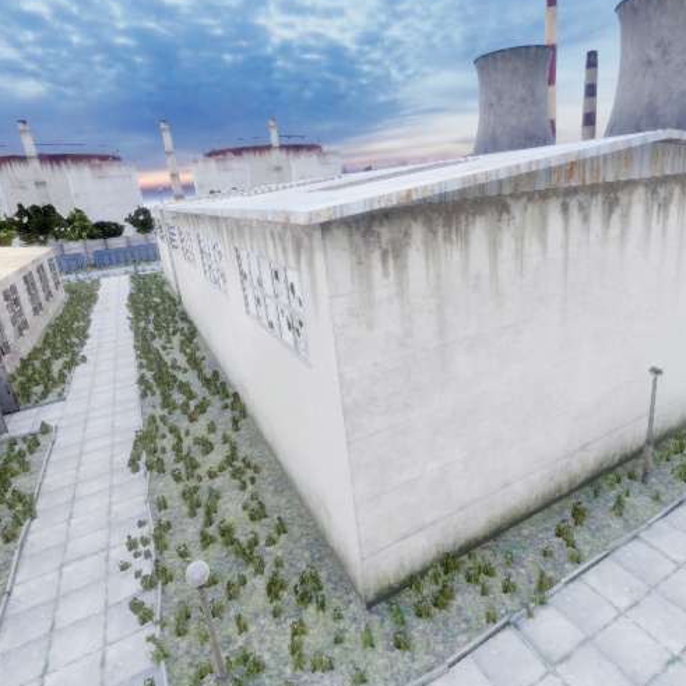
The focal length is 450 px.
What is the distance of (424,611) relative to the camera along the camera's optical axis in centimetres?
903

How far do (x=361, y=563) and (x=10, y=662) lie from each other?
23.5ft

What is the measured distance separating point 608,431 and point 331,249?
381 inches

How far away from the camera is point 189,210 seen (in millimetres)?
17574

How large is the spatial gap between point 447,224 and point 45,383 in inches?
923

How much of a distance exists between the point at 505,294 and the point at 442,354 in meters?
1.89

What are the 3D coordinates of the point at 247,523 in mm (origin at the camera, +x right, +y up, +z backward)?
(-2490, -4790, -12576)

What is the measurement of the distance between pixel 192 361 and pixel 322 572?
16423 millimetres

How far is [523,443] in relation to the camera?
10440 mm

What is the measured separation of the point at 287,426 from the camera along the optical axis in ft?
40.8

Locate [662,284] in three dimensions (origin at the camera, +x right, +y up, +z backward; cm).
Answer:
(863, 159, -1132)

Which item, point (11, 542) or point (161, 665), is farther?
point (11, 542)

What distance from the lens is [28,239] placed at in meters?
72.7

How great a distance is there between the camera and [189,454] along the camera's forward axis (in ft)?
53.2

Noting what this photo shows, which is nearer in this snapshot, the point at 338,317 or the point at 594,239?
the point at 338,317

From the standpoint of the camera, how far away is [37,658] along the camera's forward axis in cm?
978

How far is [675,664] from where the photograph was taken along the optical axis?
25.3 ft

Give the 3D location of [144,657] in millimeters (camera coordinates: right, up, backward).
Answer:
(-3801, -6067, -9432)

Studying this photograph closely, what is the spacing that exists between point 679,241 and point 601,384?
14.6 ft

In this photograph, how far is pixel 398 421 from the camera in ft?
28.4

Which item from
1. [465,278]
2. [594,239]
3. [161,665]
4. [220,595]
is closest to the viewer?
[465,278]

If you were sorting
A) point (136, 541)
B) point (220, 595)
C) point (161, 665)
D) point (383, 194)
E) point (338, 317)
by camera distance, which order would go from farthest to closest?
point (136, 541)
point (220, 595)
point (161, 665)
point (338, 317)
point (383, 194)

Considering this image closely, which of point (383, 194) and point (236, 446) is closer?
point (383, 194)
